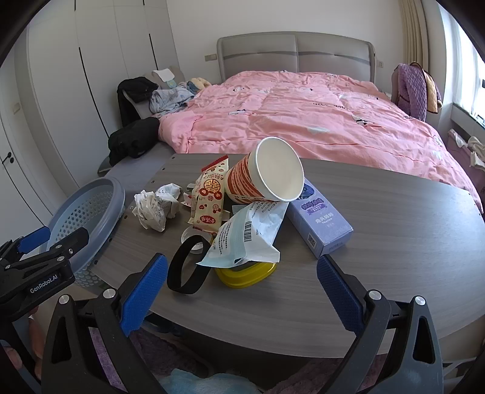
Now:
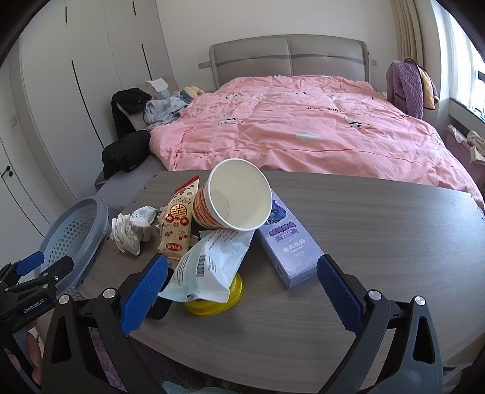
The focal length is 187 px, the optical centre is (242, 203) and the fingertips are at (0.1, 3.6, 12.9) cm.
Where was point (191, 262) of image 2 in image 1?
[235, 229]
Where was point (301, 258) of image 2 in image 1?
[332, 228]
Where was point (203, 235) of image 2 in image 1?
[238, 208]
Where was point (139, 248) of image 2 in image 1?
[164, 224]
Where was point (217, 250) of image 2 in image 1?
[257, 220]
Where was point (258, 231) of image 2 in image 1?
[291, 205]
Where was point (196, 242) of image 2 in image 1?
[229, 215]
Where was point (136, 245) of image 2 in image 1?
[161, 221]
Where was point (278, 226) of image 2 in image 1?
[308, 201]
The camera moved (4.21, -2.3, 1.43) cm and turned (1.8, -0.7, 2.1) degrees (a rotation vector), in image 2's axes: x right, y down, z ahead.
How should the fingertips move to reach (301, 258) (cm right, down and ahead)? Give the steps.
Same point in image 1: (332, 228)
Lens distortion: too large to triangulate
Estimated depth ≈ 16.4 cm
Right of the camera ≈ 5.5 cm
Down from the camera ≈ 5.2 cm
From the fingertips = (right, down, depth) - fingertips = (5.5, 5.2, 16.4) - (0.1, 3.6, 12.9) = (5.4, 1.6, 3.5) cm
Between the fingers? no
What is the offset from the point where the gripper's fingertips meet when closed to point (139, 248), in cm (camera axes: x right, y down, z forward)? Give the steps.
Same point in image 1: (164, 224)
Lens distortion: too large to triangulate
Estimated depth ≈ 23.1 cm
Right of the camera ≈ -14.8 cm
Down from the camera ≈ 6.5 cm
From the fingertips = (right, down, depth) - fingertips = (-14.8, 6.5, 23.1) - (0.1, 3.6, 12.9) = (-14.9, 2.9, 10.2) cm
Between the fingers? no
